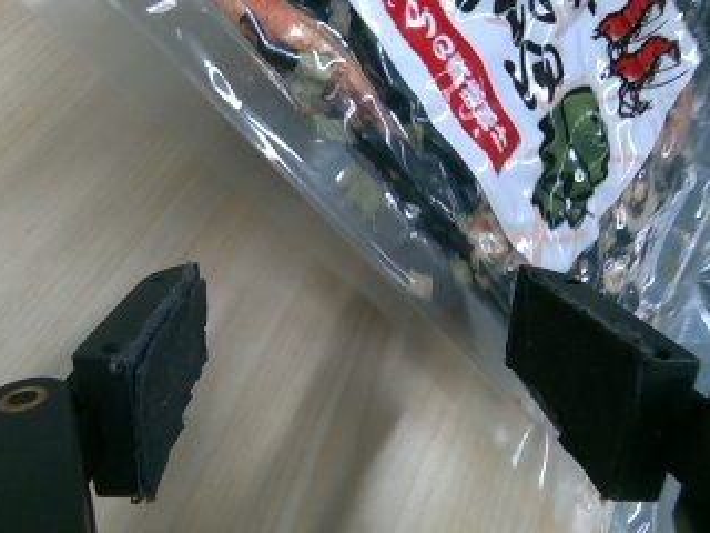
The camera is separated from the point at [89, 423] by 6.1 cm.
Along the camera's viewing axis, the point at [300, 365] is 12.4 cm out.
From the lens, the point at [147, 356] is about 6.5 cm away.
The estimated distance from the point at [384, 289] to the point at [300, 365] is 3.4 cm.
In camera coordinates, the point at [384, 289] has a depth of 14.1 cm.
The camera sees the point at [167, 220] at a depth of 12.4 cm.
The point at [147, 212] lies at roughly 12.3 cm from the camera.
